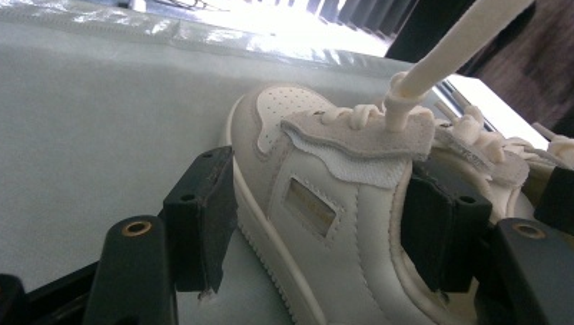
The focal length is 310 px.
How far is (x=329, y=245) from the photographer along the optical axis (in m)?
0.10

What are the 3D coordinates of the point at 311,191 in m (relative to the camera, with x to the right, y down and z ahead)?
(0.008, 0.009, 0.097)

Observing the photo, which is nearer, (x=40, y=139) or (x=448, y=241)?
(x=448, y=241)

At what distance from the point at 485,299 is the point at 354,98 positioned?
7.69 inches

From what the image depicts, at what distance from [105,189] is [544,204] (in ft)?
0.54

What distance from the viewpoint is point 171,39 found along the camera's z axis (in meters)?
0.21

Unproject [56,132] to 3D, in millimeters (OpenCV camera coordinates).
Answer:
(-100, -13, 132)

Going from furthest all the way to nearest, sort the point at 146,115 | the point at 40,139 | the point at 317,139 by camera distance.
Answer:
the point at 146,115 > the point at 40,139 > the point at 317,139

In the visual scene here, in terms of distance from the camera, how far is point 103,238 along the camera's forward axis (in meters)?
0.11

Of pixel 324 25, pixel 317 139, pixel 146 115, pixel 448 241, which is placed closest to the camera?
pixel 448 241

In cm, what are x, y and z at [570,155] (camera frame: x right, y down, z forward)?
(10.7, -0.3, 11.7)

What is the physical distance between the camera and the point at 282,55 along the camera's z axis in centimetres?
24.7

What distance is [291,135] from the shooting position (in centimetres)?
10.9

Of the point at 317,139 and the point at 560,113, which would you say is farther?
the point at 560,113

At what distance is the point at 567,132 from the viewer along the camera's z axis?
1.01 meters

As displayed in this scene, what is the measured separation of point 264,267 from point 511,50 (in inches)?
56.82

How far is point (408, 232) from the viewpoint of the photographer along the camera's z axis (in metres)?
0.08

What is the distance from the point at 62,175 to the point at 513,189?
161 millimetres

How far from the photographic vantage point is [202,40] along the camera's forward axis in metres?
0.22

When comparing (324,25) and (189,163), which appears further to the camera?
(324,25)

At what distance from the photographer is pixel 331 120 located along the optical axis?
10.6 cm

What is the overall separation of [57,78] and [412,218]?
0.17 metres

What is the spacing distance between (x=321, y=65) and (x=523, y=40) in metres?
1.28
